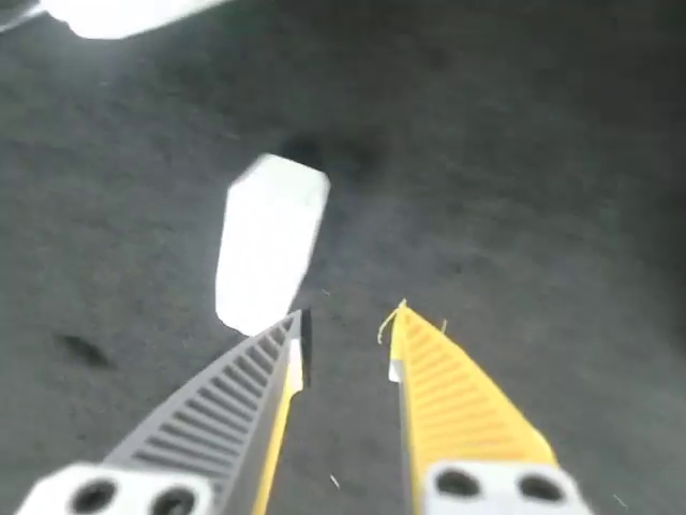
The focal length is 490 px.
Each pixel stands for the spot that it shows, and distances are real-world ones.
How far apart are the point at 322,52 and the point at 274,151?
3.4cm

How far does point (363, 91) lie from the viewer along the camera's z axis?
0.15 meters

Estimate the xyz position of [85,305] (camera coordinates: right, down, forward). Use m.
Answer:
(-0.098, 0.021, 0.195)

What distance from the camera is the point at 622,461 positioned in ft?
0.62

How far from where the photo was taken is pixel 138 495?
0.230 ft

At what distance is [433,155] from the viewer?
0.505ft

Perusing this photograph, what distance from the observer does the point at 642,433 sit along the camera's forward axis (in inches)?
7.26

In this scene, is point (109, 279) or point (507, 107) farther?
point (109, 279)

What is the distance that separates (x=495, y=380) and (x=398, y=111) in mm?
106

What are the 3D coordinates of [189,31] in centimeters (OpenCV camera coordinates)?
(-4.3, -6.6, 14.8)

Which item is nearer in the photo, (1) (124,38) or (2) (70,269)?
(1) (124,38)

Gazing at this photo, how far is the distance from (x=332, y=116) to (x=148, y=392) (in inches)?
5.54

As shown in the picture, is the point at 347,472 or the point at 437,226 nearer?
the point at 437,226

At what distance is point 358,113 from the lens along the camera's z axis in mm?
152

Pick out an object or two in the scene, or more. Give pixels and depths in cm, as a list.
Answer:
- blurred white block (269,251): 15.5 cm

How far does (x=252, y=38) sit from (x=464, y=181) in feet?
0.26

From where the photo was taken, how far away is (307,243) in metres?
0.16

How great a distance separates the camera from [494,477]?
0.242ft
